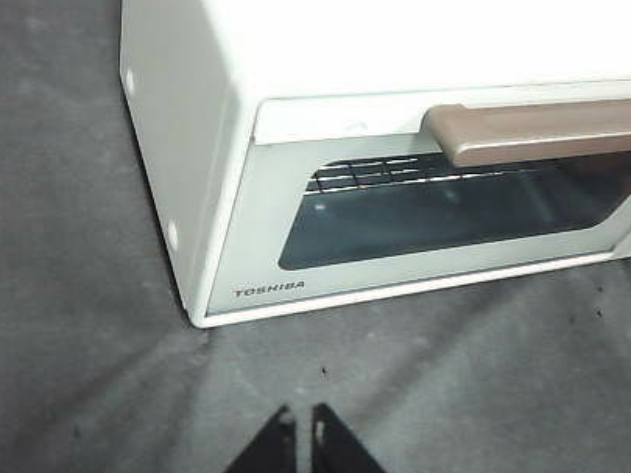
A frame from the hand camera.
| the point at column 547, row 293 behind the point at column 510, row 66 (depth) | 212 millimeters. |
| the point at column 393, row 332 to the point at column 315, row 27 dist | 233 millimeters. |
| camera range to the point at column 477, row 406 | 438 millimeters. |
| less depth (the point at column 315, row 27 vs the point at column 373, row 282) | The point at column 315, row 27. |
